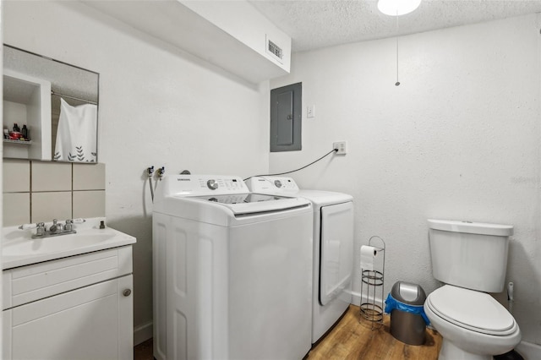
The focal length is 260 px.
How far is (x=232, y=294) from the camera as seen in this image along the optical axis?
3.66 ft

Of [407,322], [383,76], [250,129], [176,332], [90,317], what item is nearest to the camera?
[90,317]

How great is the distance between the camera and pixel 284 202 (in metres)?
1.41

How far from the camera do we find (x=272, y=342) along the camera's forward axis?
1.31 m

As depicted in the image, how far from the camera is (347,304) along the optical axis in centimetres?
215

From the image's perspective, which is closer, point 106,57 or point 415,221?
point 106,57

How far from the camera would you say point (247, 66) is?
2.13m

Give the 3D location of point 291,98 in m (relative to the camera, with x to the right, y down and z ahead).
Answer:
(0.21, -0.82, 2.59)

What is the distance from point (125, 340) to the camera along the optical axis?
1247mm

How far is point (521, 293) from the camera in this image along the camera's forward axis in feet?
5.55

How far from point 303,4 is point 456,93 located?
4.17ft

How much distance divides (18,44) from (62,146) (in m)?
0.51

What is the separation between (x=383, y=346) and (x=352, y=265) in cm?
60

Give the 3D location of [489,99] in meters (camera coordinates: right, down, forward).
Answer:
(1.52, -0.56, 1.79)

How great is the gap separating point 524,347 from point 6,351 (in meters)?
2.75

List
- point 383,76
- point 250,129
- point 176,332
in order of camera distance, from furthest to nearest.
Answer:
point 250,129 > point 383,76 > point 176,332

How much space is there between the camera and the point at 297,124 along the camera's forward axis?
8.37 ft

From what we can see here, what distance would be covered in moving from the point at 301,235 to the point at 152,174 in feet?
3.46

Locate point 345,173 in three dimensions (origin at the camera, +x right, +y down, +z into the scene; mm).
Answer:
(666, -56, 2297)

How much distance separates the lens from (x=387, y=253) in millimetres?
2123

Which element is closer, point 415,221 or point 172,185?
point 172,185

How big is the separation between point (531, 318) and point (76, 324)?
2598mm

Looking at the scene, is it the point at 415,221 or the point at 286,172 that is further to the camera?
the point at 286,172
